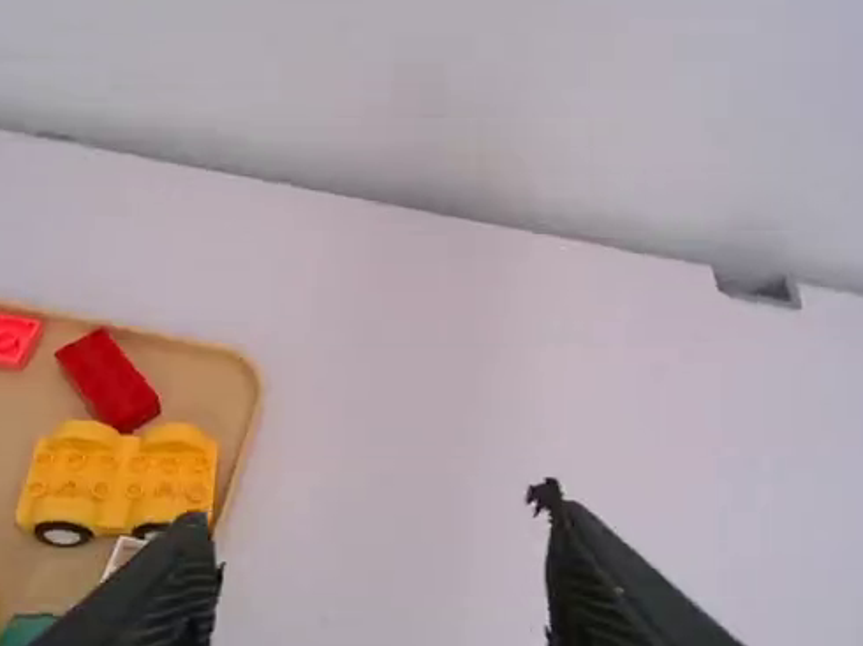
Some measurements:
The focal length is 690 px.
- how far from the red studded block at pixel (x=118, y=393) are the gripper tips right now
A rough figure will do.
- 33cm.
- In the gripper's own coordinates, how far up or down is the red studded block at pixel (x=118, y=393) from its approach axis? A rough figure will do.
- 15cm down.
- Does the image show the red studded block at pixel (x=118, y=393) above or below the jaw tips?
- Above.
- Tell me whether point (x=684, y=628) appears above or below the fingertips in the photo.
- Below.
